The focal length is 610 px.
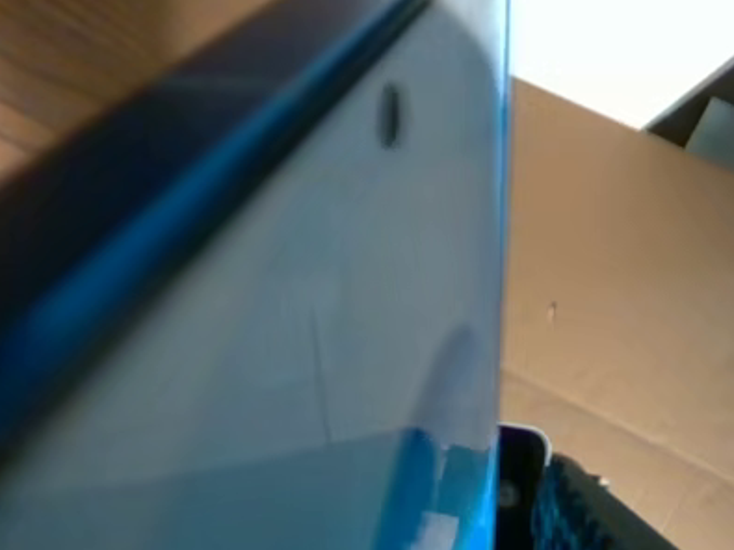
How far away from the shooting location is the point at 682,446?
0.848 m

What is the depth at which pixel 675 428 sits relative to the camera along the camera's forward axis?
849 mm

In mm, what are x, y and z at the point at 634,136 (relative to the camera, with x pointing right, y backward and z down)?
(388, -861, -201)

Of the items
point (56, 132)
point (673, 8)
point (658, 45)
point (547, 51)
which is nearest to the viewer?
point (56, 132)

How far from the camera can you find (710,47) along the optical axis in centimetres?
59.1

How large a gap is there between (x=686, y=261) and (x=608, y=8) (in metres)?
0.407

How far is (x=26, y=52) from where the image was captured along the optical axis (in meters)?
0.269

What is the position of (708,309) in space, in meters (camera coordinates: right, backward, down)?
(0.486, -0.838, 0.049)

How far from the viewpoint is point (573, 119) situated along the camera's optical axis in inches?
34.57

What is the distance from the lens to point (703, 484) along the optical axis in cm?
84.3

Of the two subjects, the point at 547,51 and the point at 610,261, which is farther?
the point at 610,261

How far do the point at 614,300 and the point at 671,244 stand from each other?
11.3 centimetres

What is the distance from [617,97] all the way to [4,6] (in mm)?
758

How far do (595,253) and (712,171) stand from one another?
19.9cm

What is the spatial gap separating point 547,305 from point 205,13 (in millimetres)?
656

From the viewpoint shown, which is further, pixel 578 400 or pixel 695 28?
pixel 578 400

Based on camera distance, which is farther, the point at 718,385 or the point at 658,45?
the point at 718,385

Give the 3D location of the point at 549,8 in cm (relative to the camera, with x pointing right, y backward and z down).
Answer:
(19.9, -65.1, -29.1)

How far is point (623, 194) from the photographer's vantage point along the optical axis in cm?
86.1

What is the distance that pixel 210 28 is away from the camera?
390 millimetres

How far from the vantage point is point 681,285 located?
84.5 centimetres

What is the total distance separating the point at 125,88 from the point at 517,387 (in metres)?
0.710

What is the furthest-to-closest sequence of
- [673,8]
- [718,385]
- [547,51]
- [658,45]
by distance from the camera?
[718,385], [547,51], [658,45], [673,8]
